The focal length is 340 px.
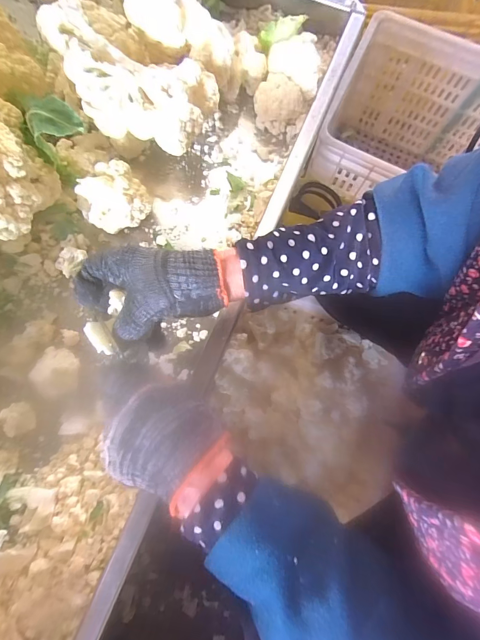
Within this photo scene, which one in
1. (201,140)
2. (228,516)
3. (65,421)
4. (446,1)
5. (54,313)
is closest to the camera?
(228,516)

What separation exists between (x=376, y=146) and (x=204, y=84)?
728 mm

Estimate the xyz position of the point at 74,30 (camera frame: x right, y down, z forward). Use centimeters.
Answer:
(-18.2, -31.9, 37.2)

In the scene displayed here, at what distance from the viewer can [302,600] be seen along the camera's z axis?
23.1 cm

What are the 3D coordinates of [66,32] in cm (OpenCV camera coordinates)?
(-18.7, -30.9, 36.3)

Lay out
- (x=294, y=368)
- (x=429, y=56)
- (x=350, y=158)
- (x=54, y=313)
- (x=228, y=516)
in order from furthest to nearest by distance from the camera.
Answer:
(x=429, y=56)
(x=350, y=158)
(x=294, y=368)
(x=54, y=313)
(x=228, y=516)

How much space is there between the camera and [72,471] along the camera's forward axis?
1.230ft

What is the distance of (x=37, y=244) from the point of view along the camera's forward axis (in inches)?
17.25

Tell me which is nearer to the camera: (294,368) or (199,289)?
(199,289)

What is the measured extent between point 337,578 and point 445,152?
1.048 metres

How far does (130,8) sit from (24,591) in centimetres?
65.1

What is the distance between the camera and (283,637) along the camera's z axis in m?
0.234

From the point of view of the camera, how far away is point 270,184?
46.6cm

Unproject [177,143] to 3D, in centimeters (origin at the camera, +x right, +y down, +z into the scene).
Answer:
(-7.7, -22.0, 42.0)

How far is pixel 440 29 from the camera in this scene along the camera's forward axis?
72.7cm

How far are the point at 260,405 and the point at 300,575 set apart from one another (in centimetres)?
30.9

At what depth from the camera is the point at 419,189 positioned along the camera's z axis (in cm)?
29.7

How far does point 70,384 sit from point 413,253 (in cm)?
38.2

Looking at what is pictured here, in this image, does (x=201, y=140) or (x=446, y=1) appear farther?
(x=446, y=1)

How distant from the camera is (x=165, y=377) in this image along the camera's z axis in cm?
40.7

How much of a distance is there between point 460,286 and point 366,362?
32.2 centimetres

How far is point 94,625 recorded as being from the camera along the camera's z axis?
0.300 metres
